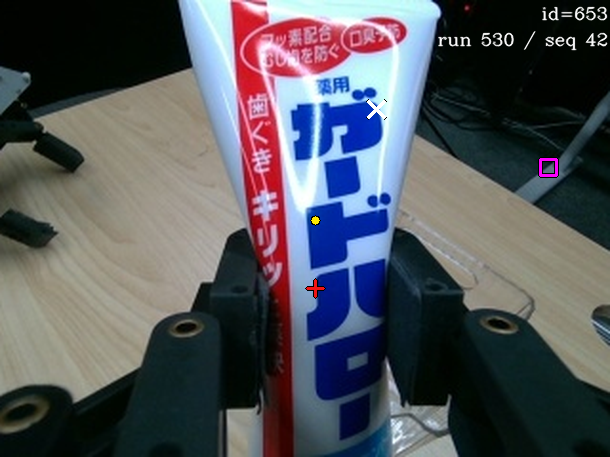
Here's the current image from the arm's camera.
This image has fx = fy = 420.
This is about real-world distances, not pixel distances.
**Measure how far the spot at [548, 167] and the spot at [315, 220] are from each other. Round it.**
1.75 m

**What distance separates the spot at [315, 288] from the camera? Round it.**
0.08 m

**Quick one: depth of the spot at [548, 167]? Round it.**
1.57 m

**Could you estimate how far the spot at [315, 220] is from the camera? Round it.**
0.08 m

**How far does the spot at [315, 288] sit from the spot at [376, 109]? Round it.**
0.04 m

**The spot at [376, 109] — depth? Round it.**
0.08 m

